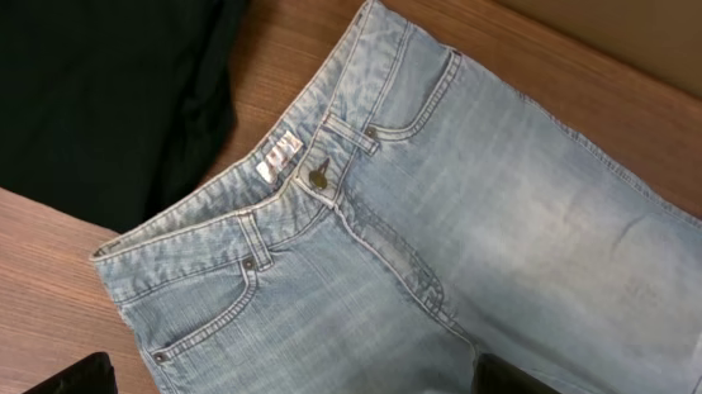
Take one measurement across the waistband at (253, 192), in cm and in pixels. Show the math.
Physical span ≈ 27.0 cm
Opposite edges: (145, 293), (399, 58)
Span in pixels = √((399 - 145)² + (293 - 58)²) = 346 px
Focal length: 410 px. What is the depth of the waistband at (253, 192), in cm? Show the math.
Distance = focal length · physical span / span in pixels = 410 · 27.0 / 346 = 32.0 cm
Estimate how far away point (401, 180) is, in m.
0.352
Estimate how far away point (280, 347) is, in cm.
33.9
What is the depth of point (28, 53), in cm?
29.4
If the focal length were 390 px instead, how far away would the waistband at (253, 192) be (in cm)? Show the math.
Distance = focal length · physical span / span in pixels = 390 · 27.0 / 346 = 30.4 cm
